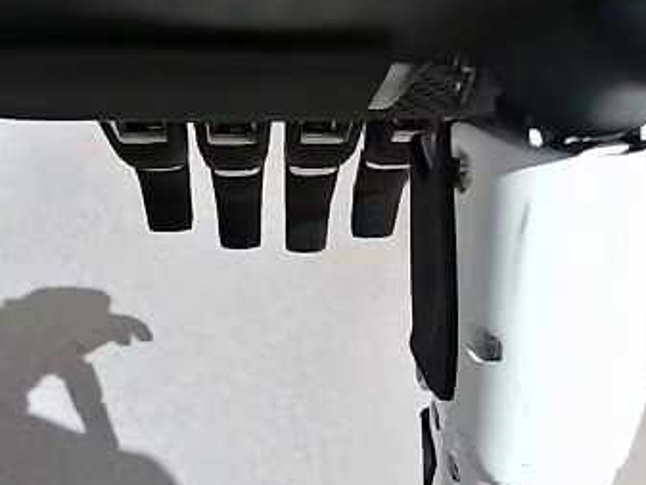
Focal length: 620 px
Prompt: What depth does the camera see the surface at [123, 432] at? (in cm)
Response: 54.4 cm

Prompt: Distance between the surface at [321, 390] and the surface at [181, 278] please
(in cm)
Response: 19.1 cm

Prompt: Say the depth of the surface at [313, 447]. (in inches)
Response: 24.8 in

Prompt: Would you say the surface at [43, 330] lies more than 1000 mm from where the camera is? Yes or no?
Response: no

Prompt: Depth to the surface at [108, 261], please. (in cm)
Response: 58.4 cm

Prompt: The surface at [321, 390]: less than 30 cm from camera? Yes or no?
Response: no

